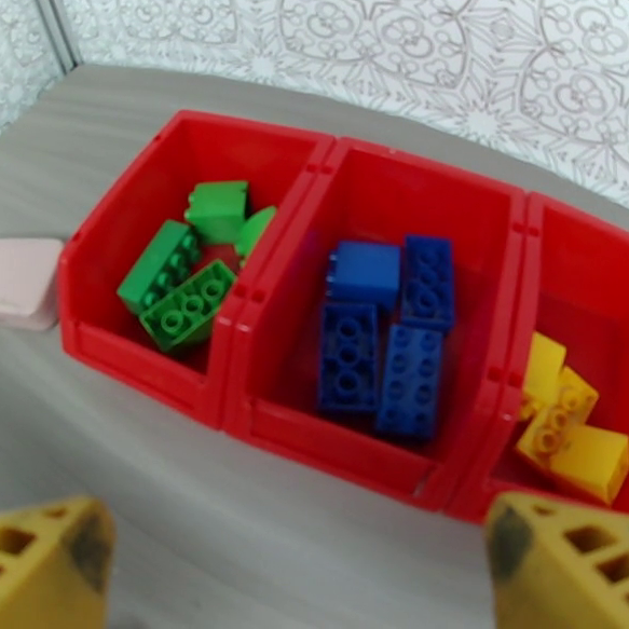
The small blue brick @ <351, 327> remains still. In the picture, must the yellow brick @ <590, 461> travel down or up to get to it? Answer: up
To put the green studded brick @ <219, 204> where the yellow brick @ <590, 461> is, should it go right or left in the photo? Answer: right
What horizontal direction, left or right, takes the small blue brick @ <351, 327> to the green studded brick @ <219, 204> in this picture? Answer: left
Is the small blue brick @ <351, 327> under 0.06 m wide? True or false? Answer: True
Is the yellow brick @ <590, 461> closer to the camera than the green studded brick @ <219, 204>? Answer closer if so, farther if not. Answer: closer
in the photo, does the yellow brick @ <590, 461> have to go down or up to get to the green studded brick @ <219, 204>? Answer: up
